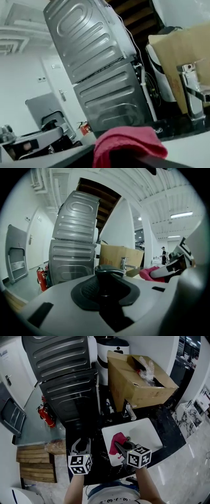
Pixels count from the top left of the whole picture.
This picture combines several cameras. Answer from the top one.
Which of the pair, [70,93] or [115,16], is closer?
[115,16]

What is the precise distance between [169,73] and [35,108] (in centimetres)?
198.0

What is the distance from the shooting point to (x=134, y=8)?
156.6 cm

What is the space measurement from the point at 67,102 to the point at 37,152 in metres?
2.466

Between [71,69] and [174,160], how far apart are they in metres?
0.794

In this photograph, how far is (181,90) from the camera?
373 mm

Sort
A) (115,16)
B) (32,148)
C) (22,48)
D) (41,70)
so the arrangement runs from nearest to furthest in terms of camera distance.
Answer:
(32,148), (115,16), (22,48), (41,70)

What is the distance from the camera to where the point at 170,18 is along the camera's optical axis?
1.378m

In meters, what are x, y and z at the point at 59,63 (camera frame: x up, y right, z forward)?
(0.623, -1.313, 2.739)

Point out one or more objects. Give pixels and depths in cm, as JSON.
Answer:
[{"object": "cloth", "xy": [104, 159], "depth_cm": 7.7}]

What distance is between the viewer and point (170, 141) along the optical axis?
0.217 metres

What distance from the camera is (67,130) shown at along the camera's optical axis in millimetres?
1855

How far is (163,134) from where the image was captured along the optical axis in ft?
0.804

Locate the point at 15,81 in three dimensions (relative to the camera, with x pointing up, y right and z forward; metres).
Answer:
(0.101, -1.747, 1.557)

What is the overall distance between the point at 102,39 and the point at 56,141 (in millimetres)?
620

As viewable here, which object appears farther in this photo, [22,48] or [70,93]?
[70,93]

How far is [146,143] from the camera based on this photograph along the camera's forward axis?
0.081m

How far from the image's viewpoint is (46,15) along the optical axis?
77.8 cm
